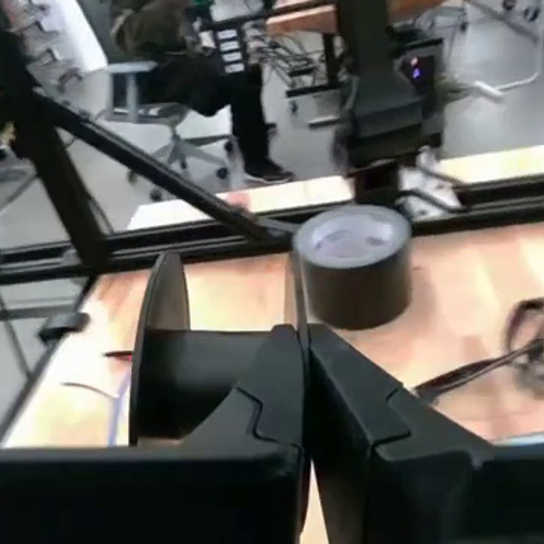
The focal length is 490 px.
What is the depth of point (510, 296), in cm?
44.9
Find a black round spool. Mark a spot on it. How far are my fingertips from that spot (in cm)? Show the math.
Where the fingertips would meet: pixel (298, 351), depth ~ 10.9 cm
Black round spool: pixel (351, 242), depth ~ 45.1 cm
Forward = object depth - fingertip depth = 45.1 - 10.9 = 34.2 cm
Right of the fingertips ~ 8.2 cm
Down from the fingertips ~ -4.2 cm
Distance = sqrt(forward**2 + right**2 + down**2) = sqrt(34.2**2 + 8.2**2 + (-4.2)**2) = 35.4 cm
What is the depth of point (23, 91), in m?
0.51
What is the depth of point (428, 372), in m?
0.40
